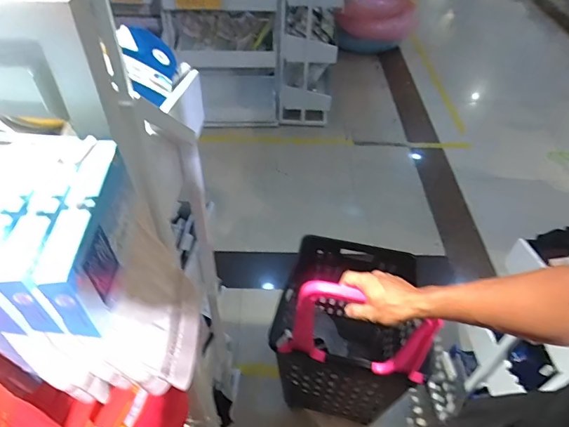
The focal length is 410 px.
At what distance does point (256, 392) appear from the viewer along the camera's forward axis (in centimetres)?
155.3

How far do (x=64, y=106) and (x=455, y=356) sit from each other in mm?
1475

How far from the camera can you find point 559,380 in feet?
2.764

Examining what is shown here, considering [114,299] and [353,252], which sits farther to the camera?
[353,252]

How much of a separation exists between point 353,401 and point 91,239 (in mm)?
1220

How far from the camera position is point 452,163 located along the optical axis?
2.680 metres

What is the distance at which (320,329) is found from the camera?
4.186 ft

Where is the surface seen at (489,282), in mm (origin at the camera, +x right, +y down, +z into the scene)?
(260, 88, 520)

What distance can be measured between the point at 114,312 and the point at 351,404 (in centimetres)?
122.4

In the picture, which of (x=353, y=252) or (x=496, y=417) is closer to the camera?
(x=496, y=417)

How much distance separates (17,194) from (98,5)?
0.154 m

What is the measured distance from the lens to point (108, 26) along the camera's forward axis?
321 millimetres

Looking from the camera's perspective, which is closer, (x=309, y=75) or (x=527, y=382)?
(x=527, y=382)

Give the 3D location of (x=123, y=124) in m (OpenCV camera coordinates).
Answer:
(-0.141, -0.078, 0.358)

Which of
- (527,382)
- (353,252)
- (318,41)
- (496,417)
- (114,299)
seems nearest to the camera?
(114,299)

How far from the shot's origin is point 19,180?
270 mm

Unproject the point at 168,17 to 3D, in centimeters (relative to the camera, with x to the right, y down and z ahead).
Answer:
(-68.7, -116.0, 242.9)

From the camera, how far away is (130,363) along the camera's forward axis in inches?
11.61

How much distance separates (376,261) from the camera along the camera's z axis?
1.430m

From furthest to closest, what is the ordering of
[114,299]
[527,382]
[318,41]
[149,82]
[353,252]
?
[318,41] → [353,252] → [527,382] → [149,82] → [114,299]

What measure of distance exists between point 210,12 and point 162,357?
8.469ft

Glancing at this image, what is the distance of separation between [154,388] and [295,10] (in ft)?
8.416

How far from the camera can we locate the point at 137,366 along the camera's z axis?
0.299 metres
